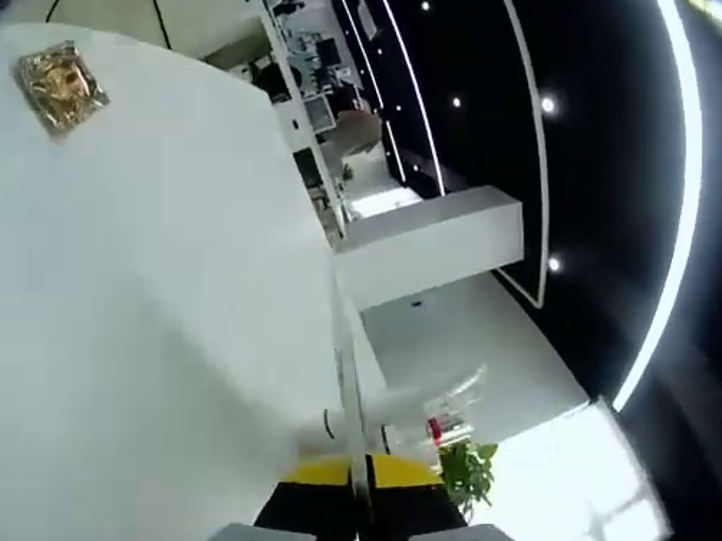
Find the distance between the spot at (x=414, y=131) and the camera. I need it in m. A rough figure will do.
5.2 meters
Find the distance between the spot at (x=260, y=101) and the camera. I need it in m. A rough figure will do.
0.6 meters
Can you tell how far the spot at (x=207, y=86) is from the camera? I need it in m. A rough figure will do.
0.3 meters
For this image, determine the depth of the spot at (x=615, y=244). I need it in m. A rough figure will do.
1.8 meters
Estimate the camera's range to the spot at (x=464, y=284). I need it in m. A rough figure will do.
3.8 meters
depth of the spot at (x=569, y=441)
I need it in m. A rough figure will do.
1.9 meters
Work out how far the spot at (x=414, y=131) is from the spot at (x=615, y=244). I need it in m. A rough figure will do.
4.3 meters
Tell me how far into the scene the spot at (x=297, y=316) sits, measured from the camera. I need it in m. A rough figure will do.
0.4 meters
